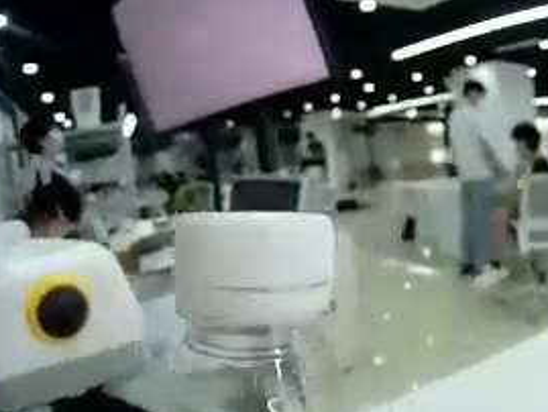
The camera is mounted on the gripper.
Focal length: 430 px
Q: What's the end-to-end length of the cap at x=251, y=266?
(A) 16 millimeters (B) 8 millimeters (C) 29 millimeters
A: C
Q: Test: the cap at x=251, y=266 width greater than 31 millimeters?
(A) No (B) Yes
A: A
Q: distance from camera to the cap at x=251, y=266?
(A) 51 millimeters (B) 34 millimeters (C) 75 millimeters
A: C
